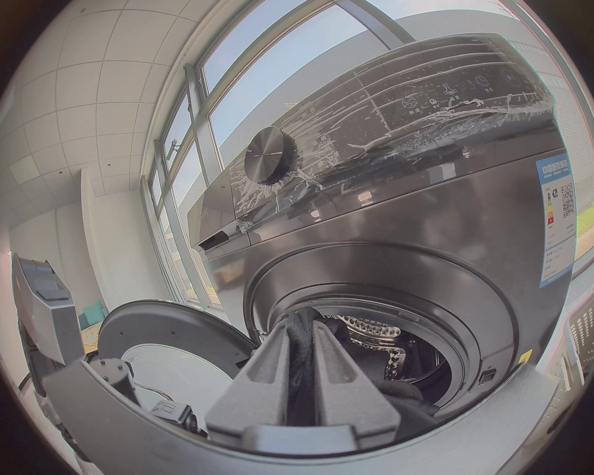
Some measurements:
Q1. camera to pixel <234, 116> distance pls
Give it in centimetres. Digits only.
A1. 108.9

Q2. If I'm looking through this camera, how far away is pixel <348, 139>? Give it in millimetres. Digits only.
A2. 108

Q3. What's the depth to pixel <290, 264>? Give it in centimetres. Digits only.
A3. 19.7

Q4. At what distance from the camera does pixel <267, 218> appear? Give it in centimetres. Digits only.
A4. 18.0

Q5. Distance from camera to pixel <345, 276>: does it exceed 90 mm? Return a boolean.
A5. true

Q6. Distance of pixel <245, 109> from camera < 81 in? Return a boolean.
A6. true

